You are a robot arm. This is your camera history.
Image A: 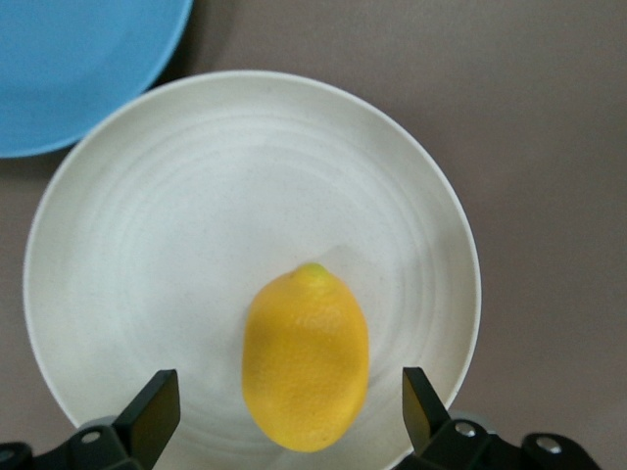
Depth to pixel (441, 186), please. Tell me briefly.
0.172m.
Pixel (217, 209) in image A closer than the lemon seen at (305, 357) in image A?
nope
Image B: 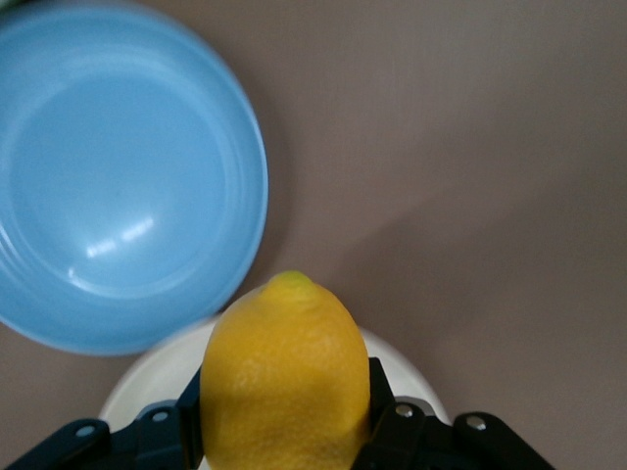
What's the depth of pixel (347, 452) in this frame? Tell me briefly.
I'd estimate 0.114m.
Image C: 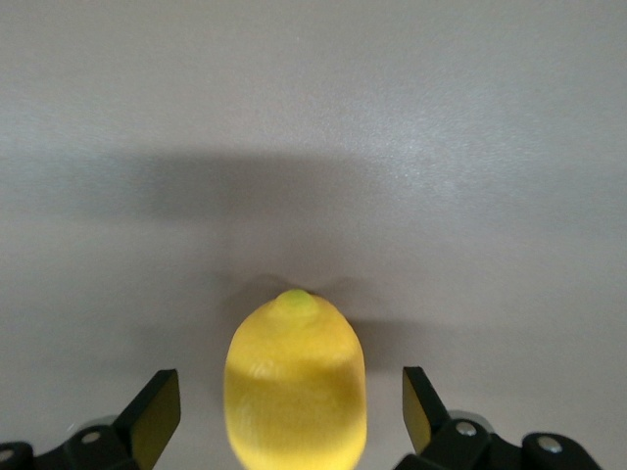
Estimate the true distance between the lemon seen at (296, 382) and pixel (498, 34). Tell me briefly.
Around 0.167m, point to point.
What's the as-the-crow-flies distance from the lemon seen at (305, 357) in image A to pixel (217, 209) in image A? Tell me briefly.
approx 0.085m
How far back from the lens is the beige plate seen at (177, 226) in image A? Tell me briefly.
Roughly 0.194m from the viewpoint.
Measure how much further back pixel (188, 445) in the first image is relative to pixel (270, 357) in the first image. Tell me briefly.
Just about 0.037m.
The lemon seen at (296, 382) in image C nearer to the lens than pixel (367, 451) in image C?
yep
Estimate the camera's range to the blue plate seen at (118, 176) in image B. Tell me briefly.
It's about 0.223m away.
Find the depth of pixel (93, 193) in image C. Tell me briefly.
It's 0.180m away.
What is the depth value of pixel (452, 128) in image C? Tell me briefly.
The depth is 0.170m.
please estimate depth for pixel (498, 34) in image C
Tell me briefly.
I'd estimate 0.163m.
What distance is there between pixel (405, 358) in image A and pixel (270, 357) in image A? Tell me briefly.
I'd say 0.076m.
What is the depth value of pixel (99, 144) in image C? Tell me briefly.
Roughly 0.175m from the viewpoint.
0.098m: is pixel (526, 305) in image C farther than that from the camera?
yep
